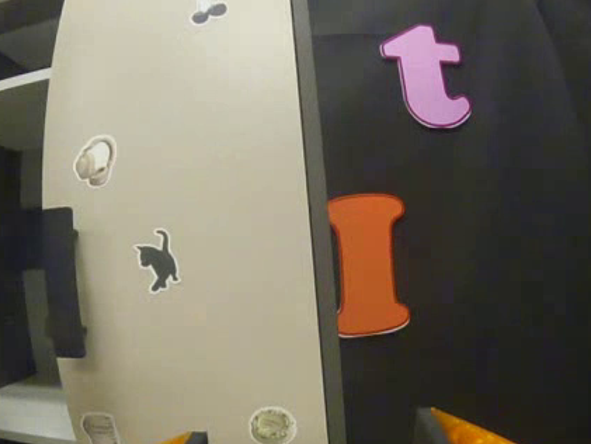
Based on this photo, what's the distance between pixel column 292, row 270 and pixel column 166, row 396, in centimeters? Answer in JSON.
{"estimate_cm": 17.8}
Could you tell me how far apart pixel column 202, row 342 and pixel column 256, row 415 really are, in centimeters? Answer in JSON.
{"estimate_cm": 9.1}
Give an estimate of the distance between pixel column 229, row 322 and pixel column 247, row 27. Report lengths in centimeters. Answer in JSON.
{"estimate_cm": 32.3}
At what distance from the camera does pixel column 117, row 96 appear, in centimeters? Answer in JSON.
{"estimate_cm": 40.1}
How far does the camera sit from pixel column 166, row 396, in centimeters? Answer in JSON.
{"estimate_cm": 37.3}
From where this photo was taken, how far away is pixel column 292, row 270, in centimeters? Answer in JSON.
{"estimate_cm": 38.7}
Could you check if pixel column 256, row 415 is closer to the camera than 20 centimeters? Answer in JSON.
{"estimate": false}
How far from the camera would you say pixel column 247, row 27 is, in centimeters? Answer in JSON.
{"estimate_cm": 41.2}
